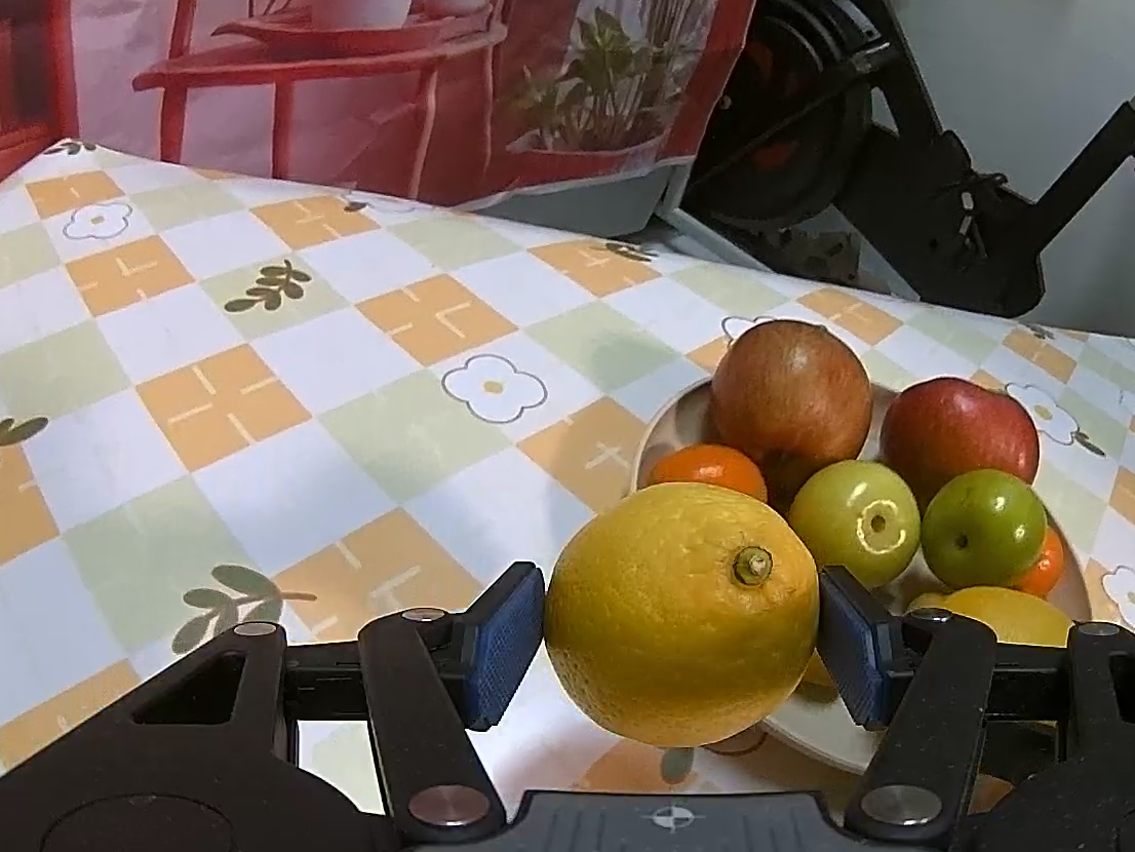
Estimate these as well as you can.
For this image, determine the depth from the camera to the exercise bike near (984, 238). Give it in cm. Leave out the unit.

118.4

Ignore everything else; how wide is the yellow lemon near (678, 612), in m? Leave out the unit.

0.049

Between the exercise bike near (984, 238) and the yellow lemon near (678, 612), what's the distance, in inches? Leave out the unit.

47.8

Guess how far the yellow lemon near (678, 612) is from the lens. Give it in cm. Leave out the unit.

12.5

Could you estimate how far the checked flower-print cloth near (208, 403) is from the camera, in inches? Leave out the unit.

10.1

